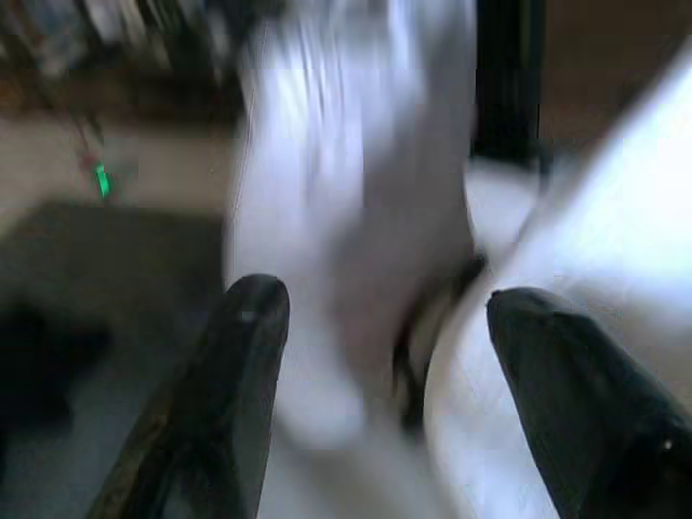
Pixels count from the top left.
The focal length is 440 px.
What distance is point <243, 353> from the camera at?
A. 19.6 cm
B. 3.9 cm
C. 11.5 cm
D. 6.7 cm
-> D. 6.7 cm
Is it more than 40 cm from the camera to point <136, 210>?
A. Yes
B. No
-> A. Yes
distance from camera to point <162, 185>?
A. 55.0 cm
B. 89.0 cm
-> B. 89.0 cm
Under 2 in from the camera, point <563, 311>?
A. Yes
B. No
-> B. No
